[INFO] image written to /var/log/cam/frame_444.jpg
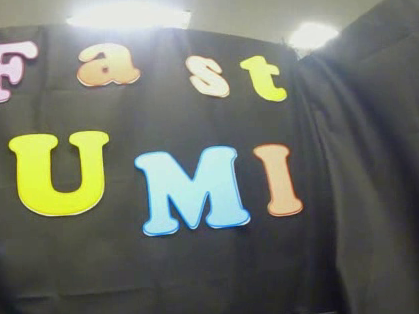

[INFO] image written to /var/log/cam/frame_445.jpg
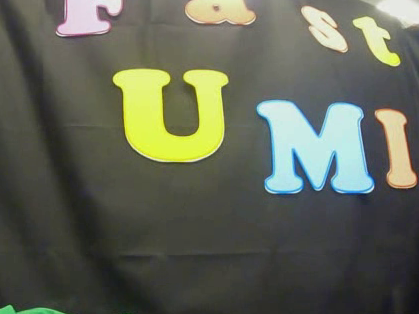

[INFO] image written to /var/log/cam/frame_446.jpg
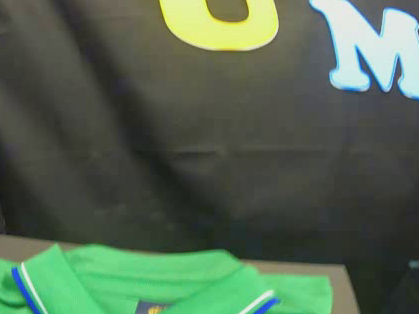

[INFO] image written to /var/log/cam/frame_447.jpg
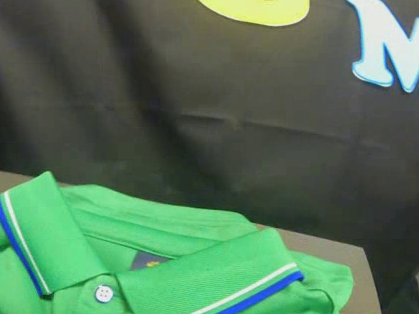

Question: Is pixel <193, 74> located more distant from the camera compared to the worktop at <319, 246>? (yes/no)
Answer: yes

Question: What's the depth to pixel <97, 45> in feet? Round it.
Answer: 2 feet

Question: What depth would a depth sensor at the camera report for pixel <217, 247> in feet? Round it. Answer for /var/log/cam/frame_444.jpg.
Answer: 3 feet

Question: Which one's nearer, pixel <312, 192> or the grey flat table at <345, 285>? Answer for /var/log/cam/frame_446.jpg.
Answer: the grey flat table at <345, 285>

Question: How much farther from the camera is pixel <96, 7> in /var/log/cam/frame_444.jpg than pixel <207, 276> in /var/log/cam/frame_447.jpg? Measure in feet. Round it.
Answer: 7 feet

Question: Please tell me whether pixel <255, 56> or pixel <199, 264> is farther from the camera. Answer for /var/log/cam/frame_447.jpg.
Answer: pixel <255, 56>

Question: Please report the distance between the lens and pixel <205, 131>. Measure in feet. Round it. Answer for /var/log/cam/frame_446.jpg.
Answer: 3 feet

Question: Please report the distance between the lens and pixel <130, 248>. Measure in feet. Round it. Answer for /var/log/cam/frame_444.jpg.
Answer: 3 feet

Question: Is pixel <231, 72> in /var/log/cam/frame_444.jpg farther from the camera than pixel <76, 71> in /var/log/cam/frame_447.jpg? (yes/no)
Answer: yes

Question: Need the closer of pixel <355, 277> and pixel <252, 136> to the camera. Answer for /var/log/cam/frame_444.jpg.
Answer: pixel <355, 277>

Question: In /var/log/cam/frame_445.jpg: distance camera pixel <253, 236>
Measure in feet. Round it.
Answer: 3 feet

